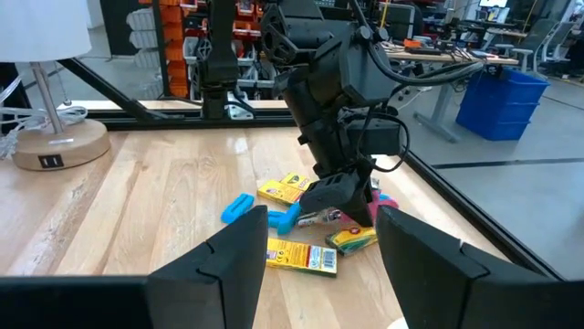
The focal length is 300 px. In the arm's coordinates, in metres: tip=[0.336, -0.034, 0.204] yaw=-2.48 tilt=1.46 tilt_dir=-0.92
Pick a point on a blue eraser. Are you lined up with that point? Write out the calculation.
Blue eraser: at (238, 206)
Where the gripper would land, going straight down: below the picture
Error right in the picture ≈ -0.077 m
Error up in the picture ≈ 0.253 m
Picture right, in the arm's axes = (cos(yaw), sin(yaw)) = (cos(-2.48), sin(-2.48)) = (-0.789, -0.614)
Picture up, in the arm's axes = (-sin(yaw), cos(yaw)) = (0.614, -0.789)
Move = error right × picture right + error up × picture up = -0.077 × (-0.789, -0.614) + 0.253 × (0.614, -0.789) = (0.216, -0.152) m
Goal = tip + move = (0.336, -0.034) + (0.216, -0.152) = (0.552, -0.186) m
Distance to move = √(0.216² + (-0.152)²) = 0.264 m
Lined up (within 0.02 m)? 0.264 ≥ 0.02, so no
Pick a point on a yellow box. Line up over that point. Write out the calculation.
Yellow box: at (295, 256)
Where the gripper would land, going straight down: below the picture
Error right in the picture ≈ 0.002 m
Error up in the picture ≈ 0.169 m
Picture right, in the arm's axes = (cos(yaw), sin(yaw)) = (cos(-2.48), sin(-2.48)) = (-0.789, -0.614)
Picture up, in the arm's axes = (-sin(yaw), cos(yaw)) = (0.614, -0.789)
Move = error right × picture right + error up × picture up = 0.002 × (-0.789, -0.614) + 0.169 × (0.614, -0.789) = (0.102, -0.135) m
Goal = tip + move = (0.336, -0.034) + (0.102, -0.135) = (0.438, -0.169) m
Distance to move = √(0.102² + (-0.135)²) = 0.169 m
Lined up to begin with (within 0.02 m)? 0.169 ≥ 0.02, so no
